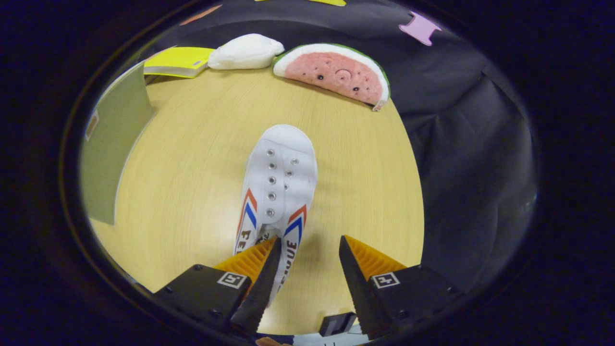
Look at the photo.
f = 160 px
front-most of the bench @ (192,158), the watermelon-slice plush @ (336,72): The bench.
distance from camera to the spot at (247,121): 23 cm.
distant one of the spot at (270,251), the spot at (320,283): The spot at (320,283).
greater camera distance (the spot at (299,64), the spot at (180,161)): The spot at (299,64).
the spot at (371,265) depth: 9 cm.
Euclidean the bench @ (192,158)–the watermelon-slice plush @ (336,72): 33 cm.
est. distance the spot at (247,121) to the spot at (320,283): 30 cm.
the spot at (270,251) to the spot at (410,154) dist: 40 cm.
